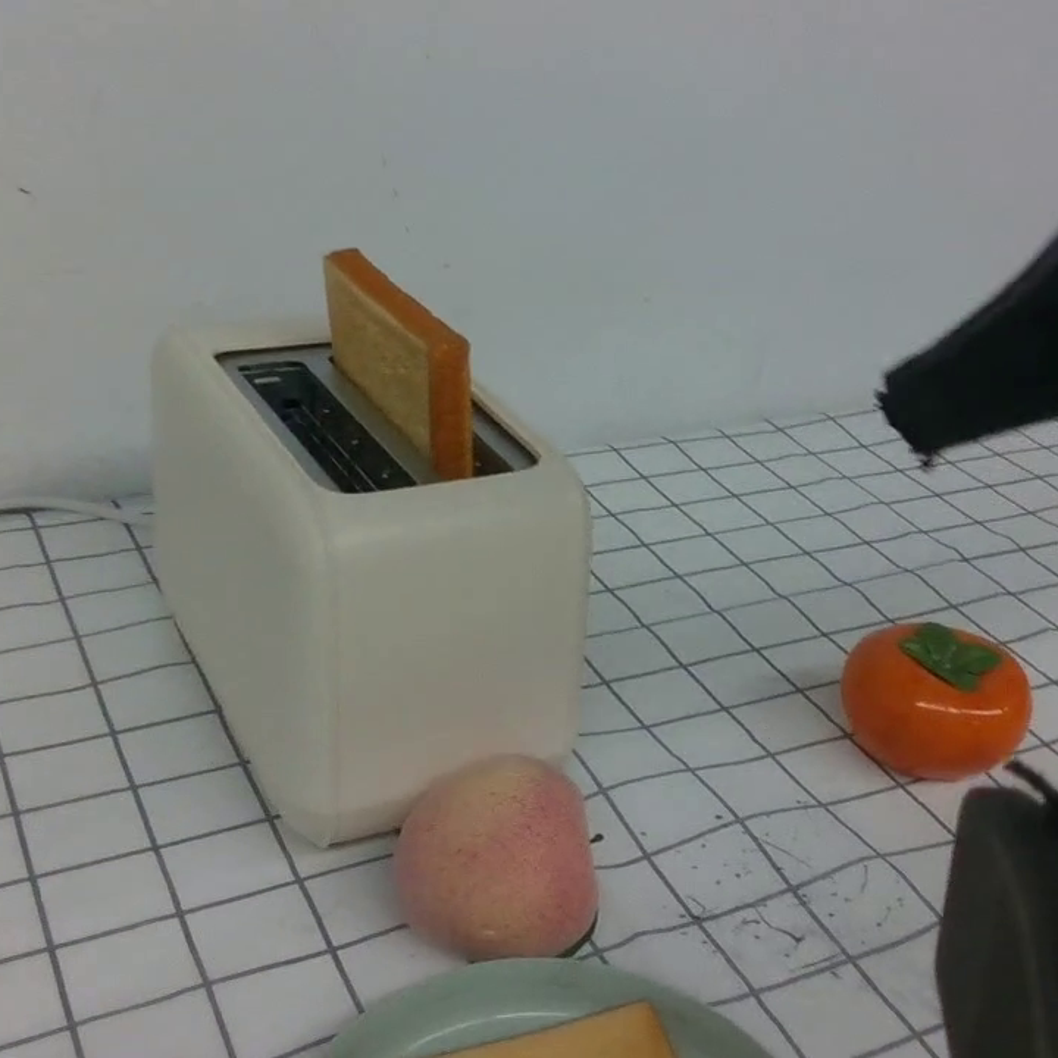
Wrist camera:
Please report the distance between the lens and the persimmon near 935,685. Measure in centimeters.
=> 61.5 cm
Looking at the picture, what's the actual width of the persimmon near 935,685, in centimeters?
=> 8.5 cm
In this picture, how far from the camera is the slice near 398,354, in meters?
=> 0.522 m
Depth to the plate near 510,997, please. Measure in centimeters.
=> 48.3 cm
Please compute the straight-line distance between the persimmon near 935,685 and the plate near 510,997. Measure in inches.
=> 10.0 in
